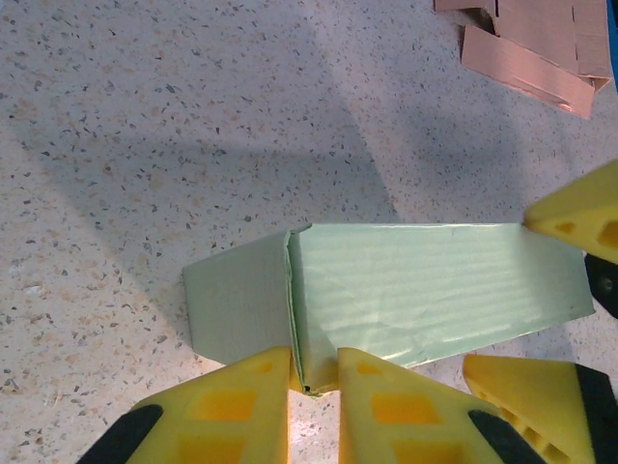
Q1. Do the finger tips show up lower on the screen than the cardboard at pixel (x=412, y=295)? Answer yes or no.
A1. Yes.

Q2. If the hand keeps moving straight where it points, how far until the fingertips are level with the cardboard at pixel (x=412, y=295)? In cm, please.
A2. 2.0 centimeters.

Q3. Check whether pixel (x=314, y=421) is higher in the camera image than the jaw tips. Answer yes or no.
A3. No.

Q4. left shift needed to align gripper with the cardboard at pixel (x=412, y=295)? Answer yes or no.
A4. No.

